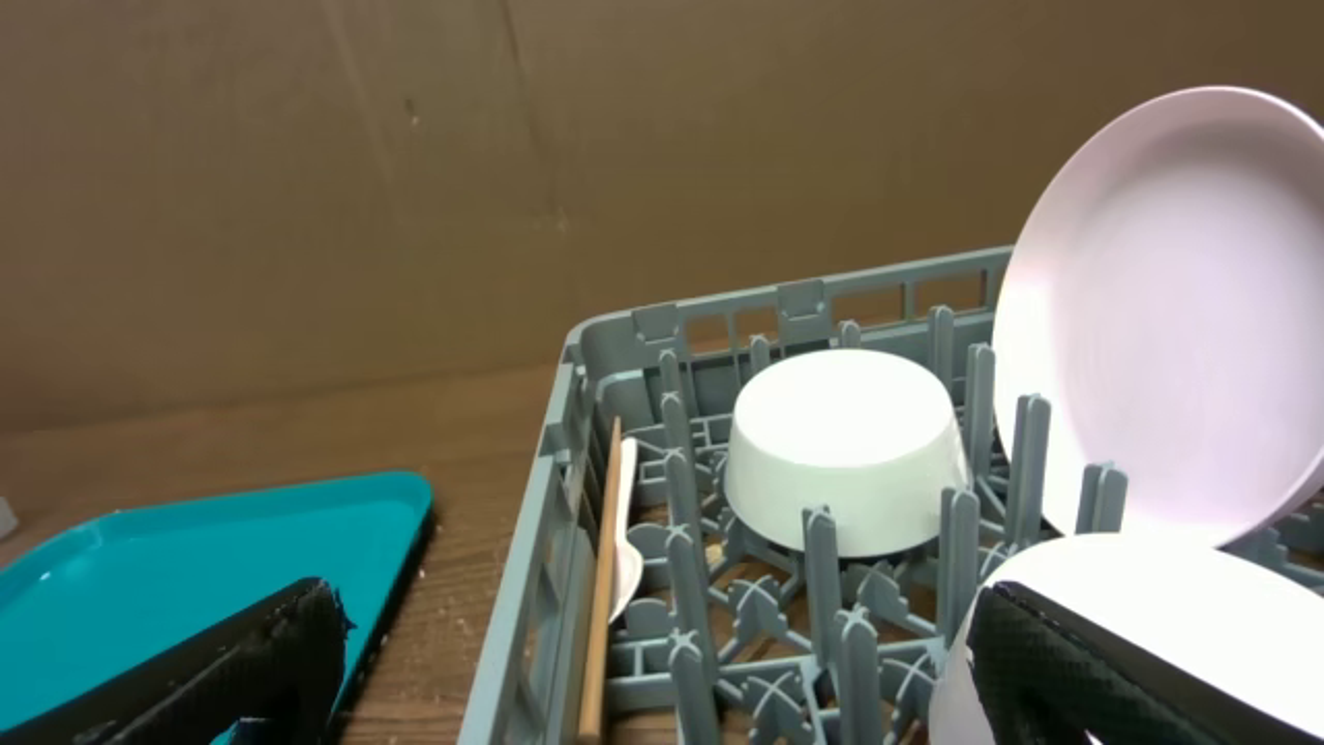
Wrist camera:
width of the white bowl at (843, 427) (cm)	10.2
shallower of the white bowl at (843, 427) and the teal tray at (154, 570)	white bowl
